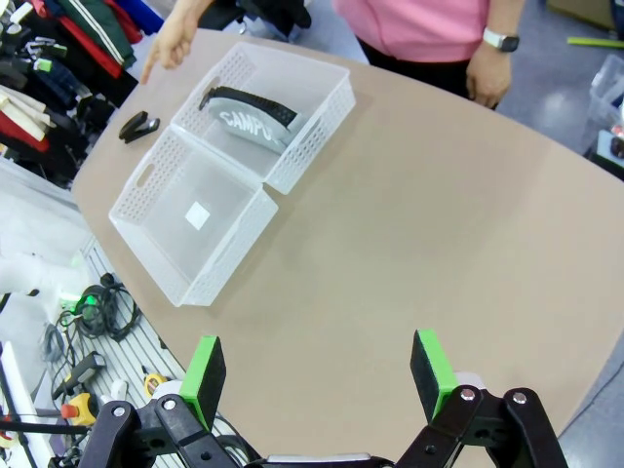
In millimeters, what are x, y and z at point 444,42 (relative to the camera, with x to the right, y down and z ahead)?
(232, -350, 526)

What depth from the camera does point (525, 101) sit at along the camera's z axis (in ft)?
4.363

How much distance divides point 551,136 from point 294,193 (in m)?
1.337

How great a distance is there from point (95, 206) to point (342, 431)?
0.766 metres

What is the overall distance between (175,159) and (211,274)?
0.954 feet

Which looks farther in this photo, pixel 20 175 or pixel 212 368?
pixel 20 175

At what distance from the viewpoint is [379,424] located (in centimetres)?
38.9

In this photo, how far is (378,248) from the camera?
1.514 ft

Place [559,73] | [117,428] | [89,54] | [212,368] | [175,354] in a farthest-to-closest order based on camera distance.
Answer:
[89,54], [559,73], [175,354], [212,368], [117,428]

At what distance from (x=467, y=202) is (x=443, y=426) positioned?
0.401m

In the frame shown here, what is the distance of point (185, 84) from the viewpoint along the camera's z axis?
2.519 feet

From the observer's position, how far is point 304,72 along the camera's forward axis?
555 millimetres

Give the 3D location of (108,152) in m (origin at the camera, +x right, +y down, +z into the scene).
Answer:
(-0.549, -0.239, 0.826)

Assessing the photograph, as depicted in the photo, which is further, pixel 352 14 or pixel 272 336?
pixel 352 14

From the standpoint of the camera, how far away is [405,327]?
1.366 feet

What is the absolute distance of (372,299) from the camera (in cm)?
44.4

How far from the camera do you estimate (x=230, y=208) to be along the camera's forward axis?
1.898ft

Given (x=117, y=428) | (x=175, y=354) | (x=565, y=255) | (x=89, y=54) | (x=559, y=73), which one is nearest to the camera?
(x=117, y=428)

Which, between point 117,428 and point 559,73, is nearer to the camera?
point 117,428

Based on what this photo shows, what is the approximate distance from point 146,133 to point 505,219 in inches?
30.21

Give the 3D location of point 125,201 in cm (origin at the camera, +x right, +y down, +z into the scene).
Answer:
(-36.1, -7.7, 61.6)

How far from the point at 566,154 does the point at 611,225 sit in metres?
0.117

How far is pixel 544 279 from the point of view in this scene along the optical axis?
36.4 centimetres
